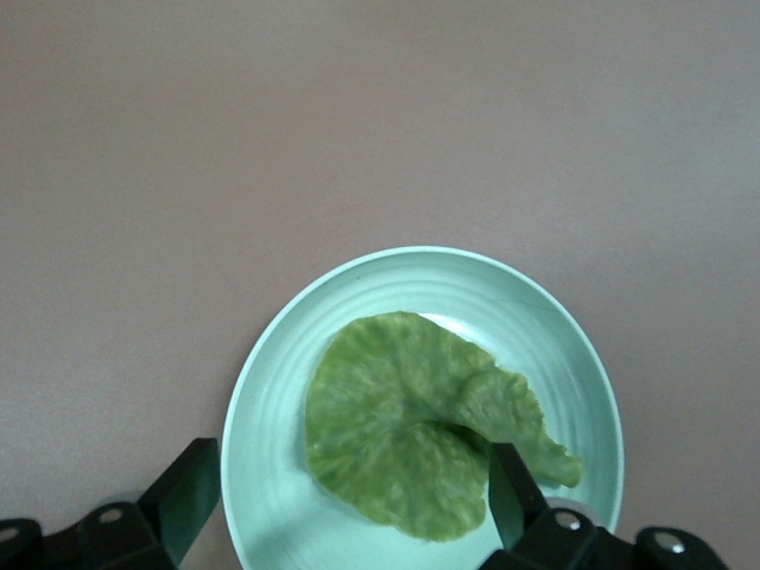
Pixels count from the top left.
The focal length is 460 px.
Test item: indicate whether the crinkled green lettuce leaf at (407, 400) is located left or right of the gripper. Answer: Right.
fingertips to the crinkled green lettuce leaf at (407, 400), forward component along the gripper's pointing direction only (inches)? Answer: 2.6in.
